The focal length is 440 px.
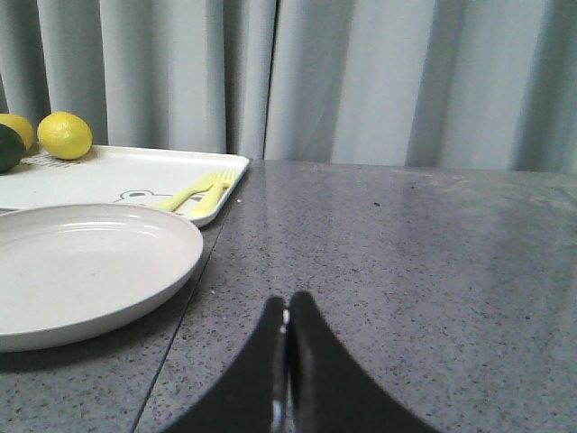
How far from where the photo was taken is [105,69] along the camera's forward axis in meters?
0.683

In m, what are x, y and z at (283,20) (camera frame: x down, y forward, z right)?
(-0.268, 0.645, -0.003)

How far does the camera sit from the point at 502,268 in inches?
15.36

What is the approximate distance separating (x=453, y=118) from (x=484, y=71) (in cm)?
8.2

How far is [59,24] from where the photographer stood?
2.236ft

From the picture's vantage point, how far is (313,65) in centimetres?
68.7

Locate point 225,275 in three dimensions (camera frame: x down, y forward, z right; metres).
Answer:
(0.056, 0.355, -0.048)

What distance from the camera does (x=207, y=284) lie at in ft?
1.117

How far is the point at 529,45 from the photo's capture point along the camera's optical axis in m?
0.657

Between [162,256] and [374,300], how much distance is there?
0.571 feet

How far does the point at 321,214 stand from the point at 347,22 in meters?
0.339

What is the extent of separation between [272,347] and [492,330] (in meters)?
0.266

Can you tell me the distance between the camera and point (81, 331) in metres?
0.248

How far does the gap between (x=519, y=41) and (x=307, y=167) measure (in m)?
0.361

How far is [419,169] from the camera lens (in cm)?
70.8

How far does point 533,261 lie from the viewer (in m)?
0.407

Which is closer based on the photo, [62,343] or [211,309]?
[62,343]

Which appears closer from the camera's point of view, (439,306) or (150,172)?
(439,306)

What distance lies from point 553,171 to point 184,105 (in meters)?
0.613

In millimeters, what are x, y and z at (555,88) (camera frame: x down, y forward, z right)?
(-184, 703, 424)

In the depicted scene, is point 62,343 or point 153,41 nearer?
point 62,343

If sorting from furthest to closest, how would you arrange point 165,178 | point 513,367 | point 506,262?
point 165,178, point 506,262, point 513,367

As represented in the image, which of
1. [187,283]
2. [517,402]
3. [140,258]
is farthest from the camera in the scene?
[140,258]
